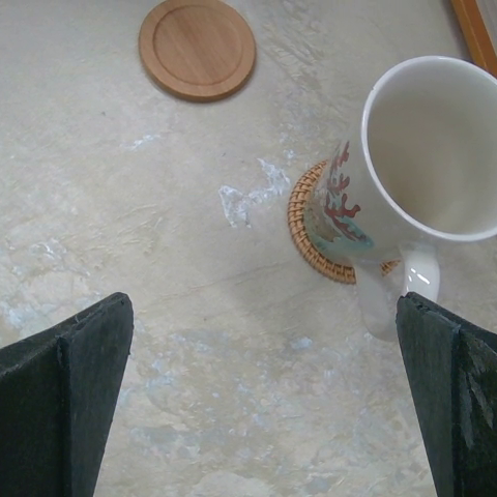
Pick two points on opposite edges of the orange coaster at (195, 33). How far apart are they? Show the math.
Actual span ≈ 8.8 cm
Edge pixels: (140, 50), (255, 50)
Span in pixels = 255 - 140 = 115 px
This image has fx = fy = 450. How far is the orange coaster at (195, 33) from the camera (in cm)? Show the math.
Depth = focal length × actual span / span in pixels = 450 × 8.8 / 115 = 34.4 cm
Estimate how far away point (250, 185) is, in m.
0.341
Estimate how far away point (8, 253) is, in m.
0.300
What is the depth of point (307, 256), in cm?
33.4
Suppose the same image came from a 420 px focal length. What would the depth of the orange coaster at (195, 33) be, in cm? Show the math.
Depth = focal length × actual span / span in pixels = 420 × 8.8 / 115 = 32.1 cm
